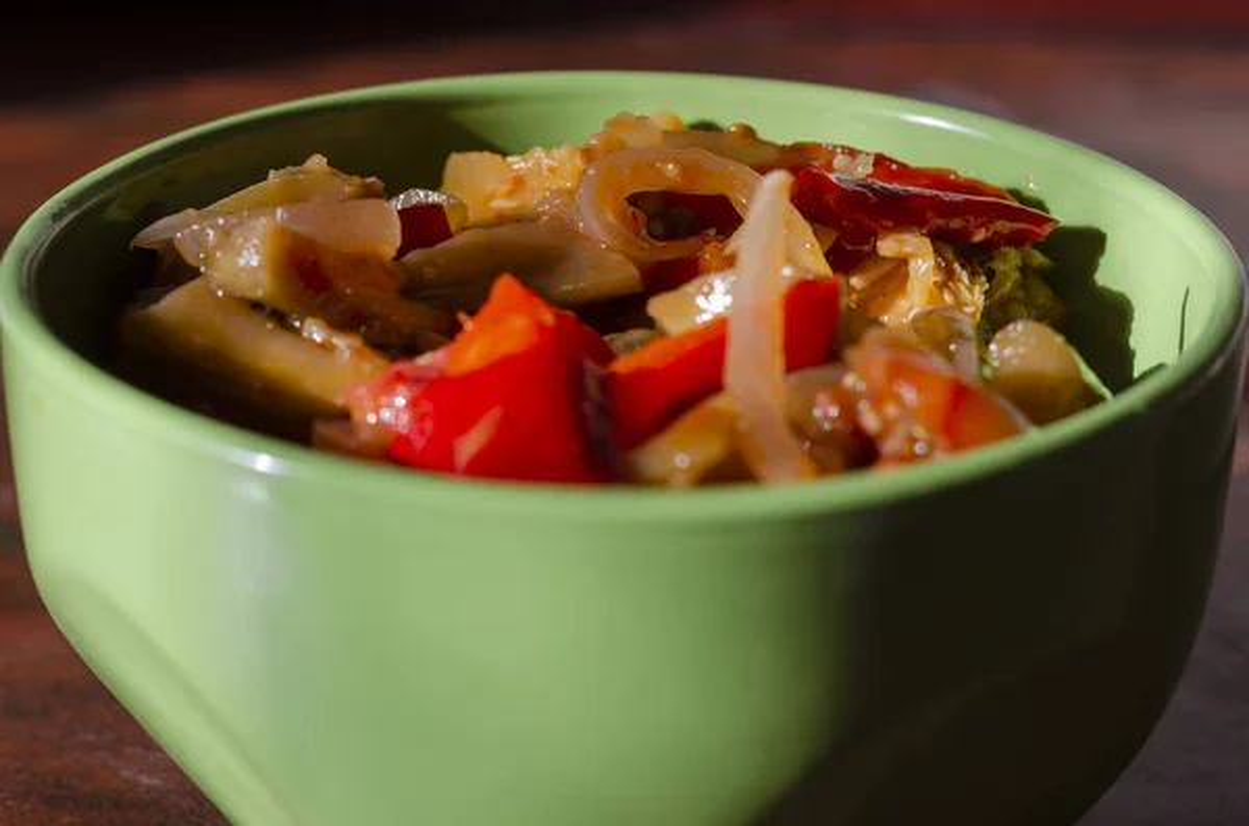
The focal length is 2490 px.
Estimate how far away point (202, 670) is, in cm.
25.1
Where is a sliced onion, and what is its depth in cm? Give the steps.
Pixel: (762, 338)
Endpoints: (767, 175), (767, 479)
Size in pixels = 479 - 175 = 304 px
Real size ≈ 3.2 cm
Distance from the camera = focal length · real size / size in pixels = 2490 · 3.2 / 304 = 26.2 cm
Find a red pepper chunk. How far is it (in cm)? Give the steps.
Pixel: (914, 211)
Endpoints: (794, 194), (1056, 225)
Size in pixels = √((1056 - 794)² + (225 - 194)²) = 264 px
Real size ≈ 3.4 cm
Distance from the camera = focal length · real size / size in pixels = 2490 · 3.4 / 264 = 32.1 cm
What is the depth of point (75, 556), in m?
0.263
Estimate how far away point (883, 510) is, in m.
0.231
